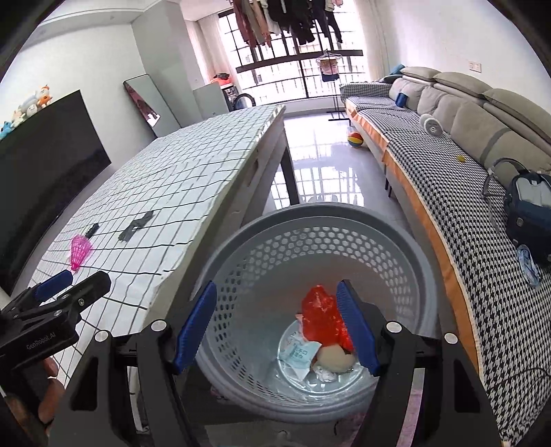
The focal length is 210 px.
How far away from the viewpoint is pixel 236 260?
289 millimetres

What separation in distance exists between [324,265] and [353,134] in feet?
6.774

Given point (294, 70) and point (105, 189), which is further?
point (294, 70)

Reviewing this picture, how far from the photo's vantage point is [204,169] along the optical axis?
1.353ft

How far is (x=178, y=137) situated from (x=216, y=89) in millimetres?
1551

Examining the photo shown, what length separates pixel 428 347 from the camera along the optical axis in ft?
0.195

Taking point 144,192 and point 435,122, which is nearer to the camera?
point 144,192

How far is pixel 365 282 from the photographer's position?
11.72 inches

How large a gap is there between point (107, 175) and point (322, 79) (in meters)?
3.215

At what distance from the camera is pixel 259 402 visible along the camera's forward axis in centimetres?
12.6

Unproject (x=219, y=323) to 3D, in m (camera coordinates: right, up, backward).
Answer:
(-0.071, -0.111, -0.241)

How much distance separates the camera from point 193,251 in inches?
9.34

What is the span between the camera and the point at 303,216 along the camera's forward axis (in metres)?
0.298

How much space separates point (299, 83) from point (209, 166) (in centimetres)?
375.7

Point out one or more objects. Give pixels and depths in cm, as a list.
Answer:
- grey perforated basket (367, 246): 27.2 cm
- red plastic wrapper (322, 315): 33.4 cm
- pale printed packet (300, 354): 30.9 cm
- crumpled white scrap (324, 375): 30.3 cm

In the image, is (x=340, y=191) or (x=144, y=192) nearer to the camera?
(x=144, y=192)

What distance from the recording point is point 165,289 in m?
0.191

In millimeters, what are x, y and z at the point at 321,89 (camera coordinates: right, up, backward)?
(807, 2624, -3110)
